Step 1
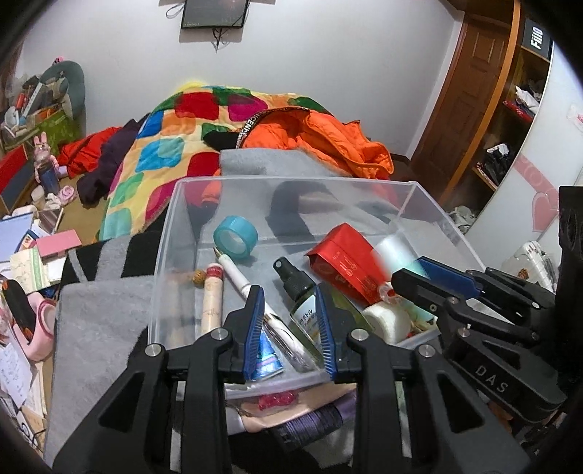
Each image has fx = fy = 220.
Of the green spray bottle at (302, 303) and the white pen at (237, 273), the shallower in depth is the green spray bottle.
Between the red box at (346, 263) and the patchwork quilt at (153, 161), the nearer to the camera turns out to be the red box.
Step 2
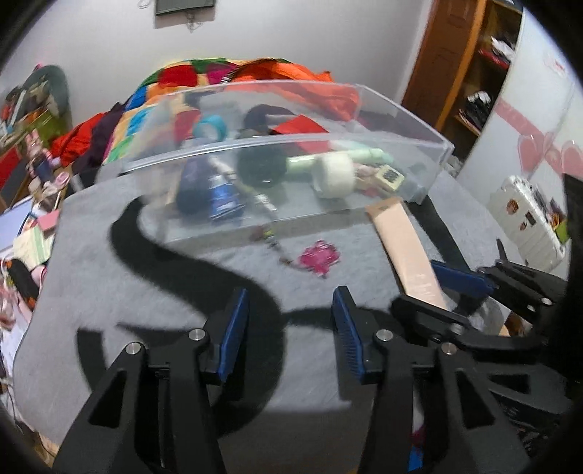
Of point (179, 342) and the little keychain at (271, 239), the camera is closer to point (179, 342).
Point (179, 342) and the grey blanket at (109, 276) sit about 11 cm from each other.
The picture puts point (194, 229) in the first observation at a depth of 21 cm.
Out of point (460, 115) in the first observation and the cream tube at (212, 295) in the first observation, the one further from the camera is point (460, 115) in the first observation.
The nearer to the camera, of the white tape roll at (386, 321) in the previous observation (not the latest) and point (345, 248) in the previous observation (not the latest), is the white tape roll at (386, 321) in the previous observation (not the latest).
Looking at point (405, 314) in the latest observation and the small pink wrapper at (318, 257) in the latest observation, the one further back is the small pink wrapper at (318, 257) in the latest observation.
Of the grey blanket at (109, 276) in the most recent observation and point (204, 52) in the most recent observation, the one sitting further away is point (204, 52) in the most recent observation.
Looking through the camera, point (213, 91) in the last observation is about 20 cm away.
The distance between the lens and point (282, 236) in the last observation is 16 cm.
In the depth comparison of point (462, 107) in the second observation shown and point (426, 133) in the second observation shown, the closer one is point (426, 133) in the second observation shown.
